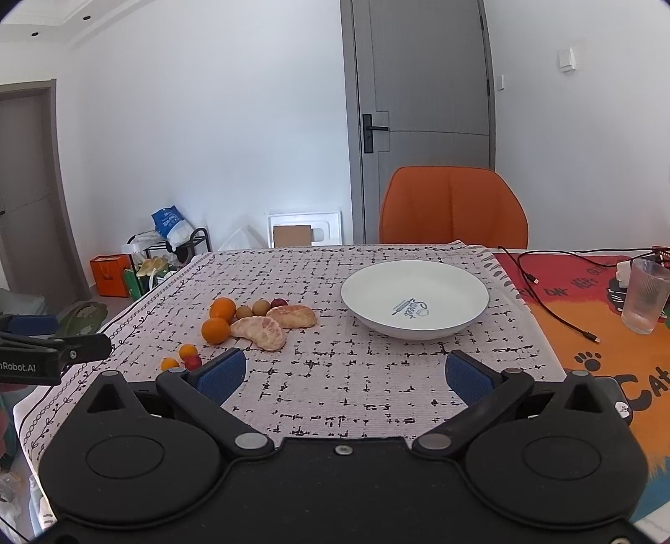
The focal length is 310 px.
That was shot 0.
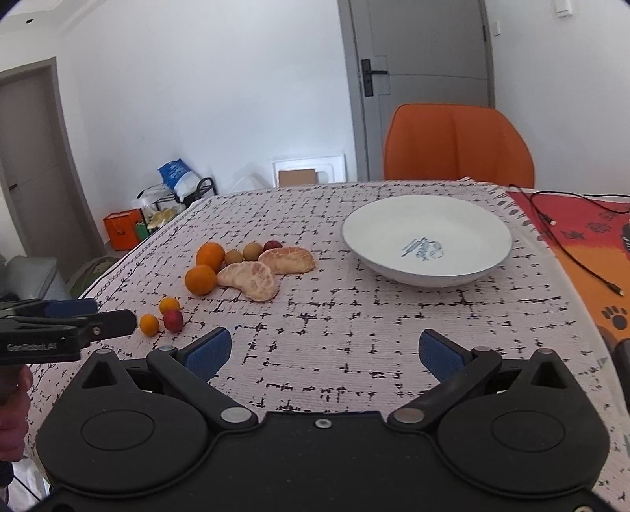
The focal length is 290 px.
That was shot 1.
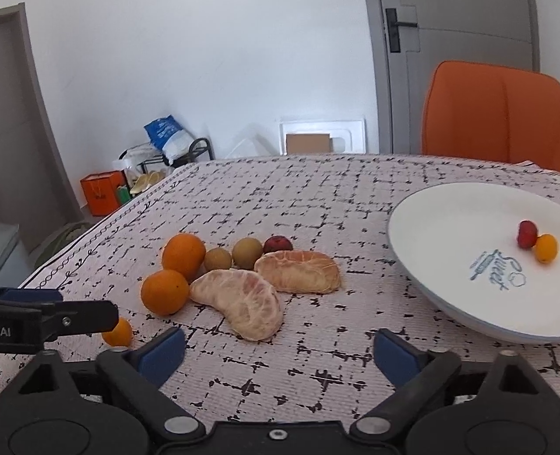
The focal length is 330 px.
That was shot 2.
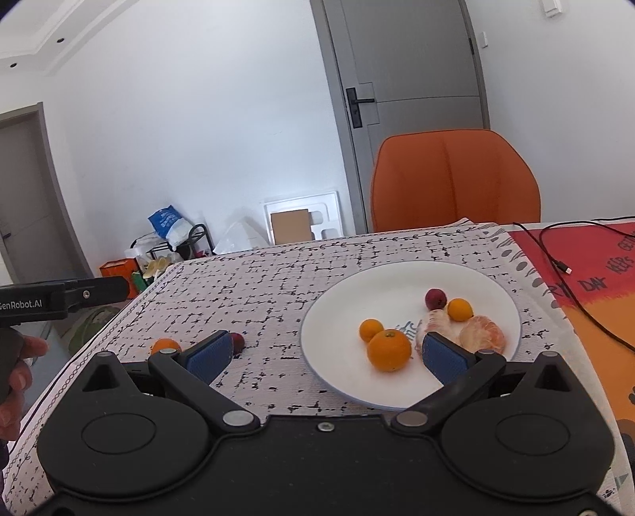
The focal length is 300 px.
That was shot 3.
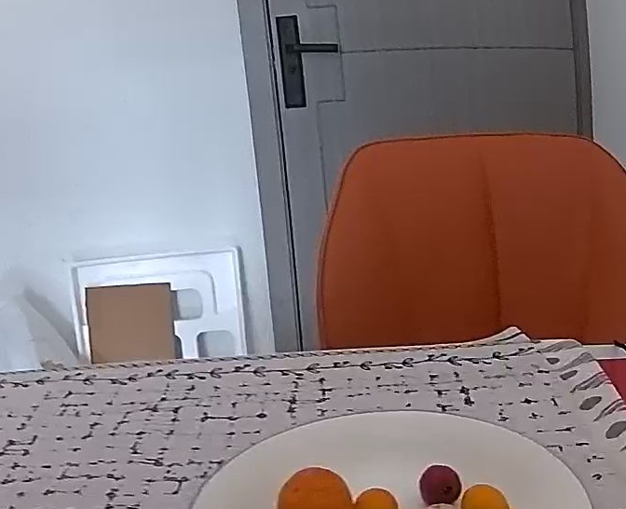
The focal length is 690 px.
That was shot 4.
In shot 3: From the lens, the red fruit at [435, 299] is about 30 centimeters away.
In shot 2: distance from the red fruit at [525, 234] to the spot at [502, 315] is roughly 10 centimeters
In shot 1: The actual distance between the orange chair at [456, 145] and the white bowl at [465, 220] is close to 55 centimeters.
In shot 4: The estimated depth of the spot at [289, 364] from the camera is 60 centimeters.
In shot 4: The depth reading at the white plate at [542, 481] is 35 centimeters.
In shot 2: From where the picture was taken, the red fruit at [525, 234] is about 23 centimeters away.
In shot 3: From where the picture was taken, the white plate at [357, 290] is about 34 centimeters away.
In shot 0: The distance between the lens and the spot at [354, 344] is 38 centimeters.
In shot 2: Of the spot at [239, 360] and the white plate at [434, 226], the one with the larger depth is the white plate at [434, 226].
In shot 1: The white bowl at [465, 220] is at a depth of 37 centimeters.
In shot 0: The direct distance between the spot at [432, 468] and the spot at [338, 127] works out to 189 centimeters.
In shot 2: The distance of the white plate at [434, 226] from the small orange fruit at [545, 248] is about 11 centimeters.
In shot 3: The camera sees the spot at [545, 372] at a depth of 7 centimeters.
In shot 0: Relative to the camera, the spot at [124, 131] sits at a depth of 173 centimeters.
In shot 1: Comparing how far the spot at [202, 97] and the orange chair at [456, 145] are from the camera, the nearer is the orange chair at [456, 145].
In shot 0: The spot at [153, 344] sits 38 centimeters from the camera.
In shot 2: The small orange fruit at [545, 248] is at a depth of 21 centimeters.
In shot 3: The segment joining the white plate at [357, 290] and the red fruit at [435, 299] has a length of 9 centimeters.
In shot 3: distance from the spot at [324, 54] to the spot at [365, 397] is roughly 171 centimeters
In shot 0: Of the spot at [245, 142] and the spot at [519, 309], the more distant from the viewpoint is the spot at [245, 142].
